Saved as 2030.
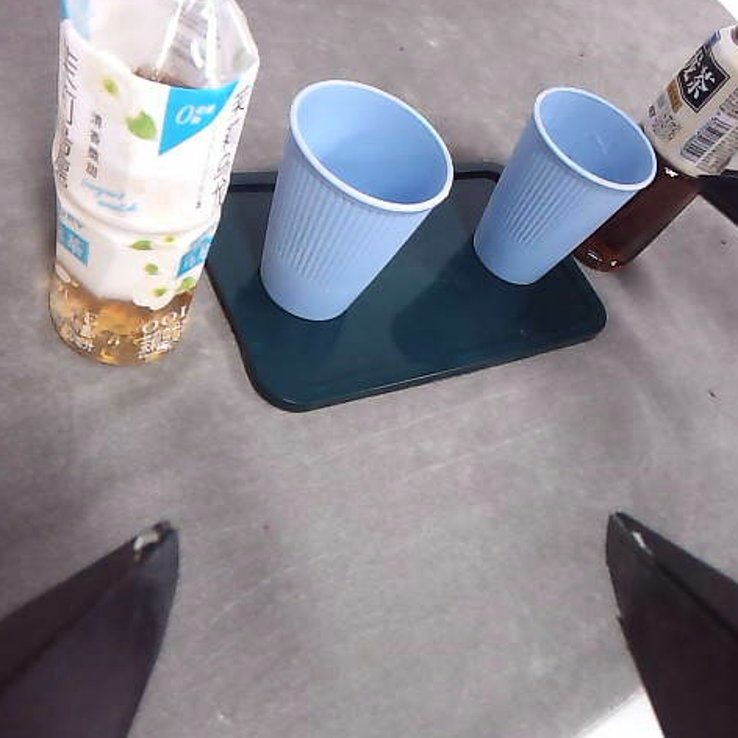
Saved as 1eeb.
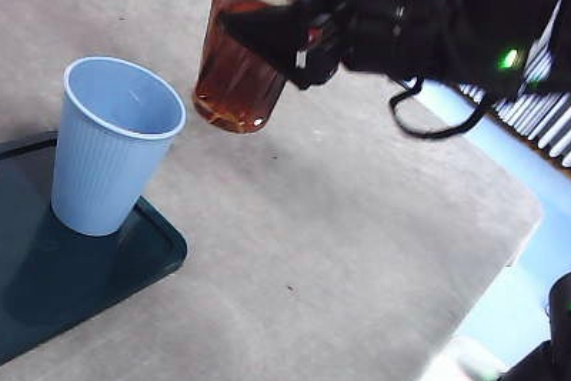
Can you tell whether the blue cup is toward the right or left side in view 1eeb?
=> Left.
